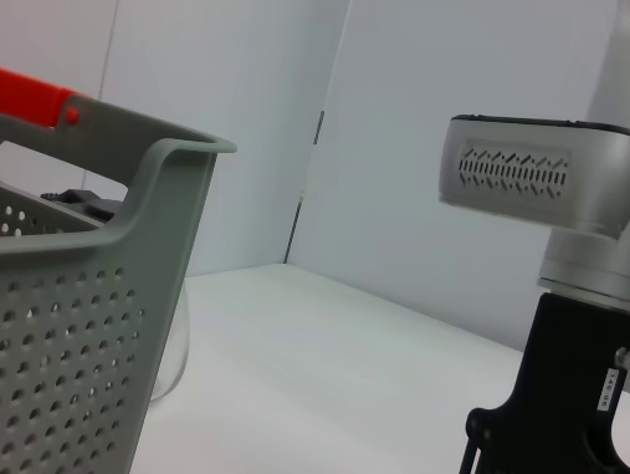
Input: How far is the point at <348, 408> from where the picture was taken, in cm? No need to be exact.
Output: about 59 cm
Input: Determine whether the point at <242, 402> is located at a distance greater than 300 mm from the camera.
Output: yep
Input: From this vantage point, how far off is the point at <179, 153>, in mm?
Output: about 293 mm
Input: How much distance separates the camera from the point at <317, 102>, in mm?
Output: about 956 mm
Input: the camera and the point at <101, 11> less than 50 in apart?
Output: yep
